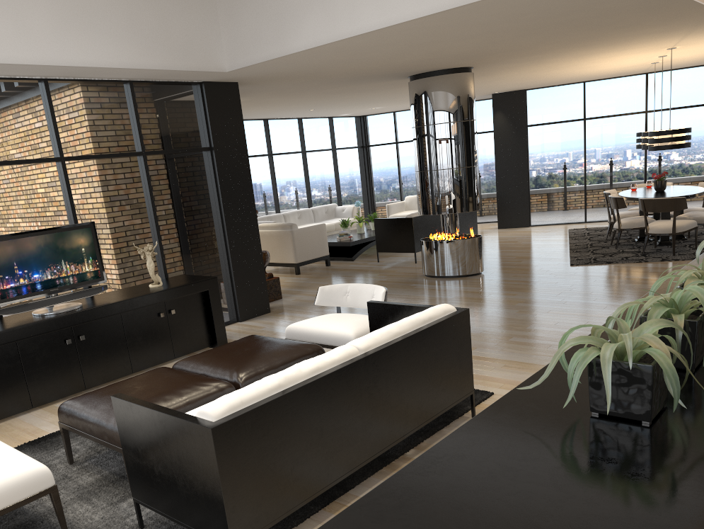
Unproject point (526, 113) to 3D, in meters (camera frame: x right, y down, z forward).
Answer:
(3.52, -3.01, 12.96)

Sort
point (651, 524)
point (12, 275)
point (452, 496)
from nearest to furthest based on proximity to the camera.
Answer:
1. point (651, 524)
2. point (452, 496)
3. point (12, 275)

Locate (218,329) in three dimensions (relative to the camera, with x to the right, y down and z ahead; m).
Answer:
(-1.37, 0.67, 6.40)

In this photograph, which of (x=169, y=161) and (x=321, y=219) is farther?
(x=321, y=219)

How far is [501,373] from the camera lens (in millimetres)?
4847

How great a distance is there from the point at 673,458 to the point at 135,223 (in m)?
6.10

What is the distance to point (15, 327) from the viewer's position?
4.91m

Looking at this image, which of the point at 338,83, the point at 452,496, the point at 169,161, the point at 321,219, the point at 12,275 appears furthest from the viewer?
the point at 321,219

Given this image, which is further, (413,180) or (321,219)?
(413,180)

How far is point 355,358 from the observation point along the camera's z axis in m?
3.18

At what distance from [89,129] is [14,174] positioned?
0.86 metres

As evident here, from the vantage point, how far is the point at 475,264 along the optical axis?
28.7 ft

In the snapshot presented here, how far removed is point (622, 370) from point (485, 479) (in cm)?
44

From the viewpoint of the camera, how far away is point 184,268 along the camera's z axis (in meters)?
7.00

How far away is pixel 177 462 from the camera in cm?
270

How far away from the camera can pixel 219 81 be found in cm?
717

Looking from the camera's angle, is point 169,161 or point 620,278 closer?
point 169,161

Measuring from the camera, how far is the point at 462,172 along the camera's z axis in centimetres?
852

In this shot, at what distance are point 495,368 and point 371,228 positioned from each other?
8.14m

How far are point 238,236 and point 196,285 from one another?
4.53 ft

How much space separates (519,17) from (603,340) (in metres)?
4.60

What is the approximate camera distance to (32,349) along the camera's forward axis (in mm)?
5085

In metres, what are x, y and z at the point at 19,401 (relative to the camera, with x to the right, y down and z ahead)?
(-2.72, 1.12, 5.00)
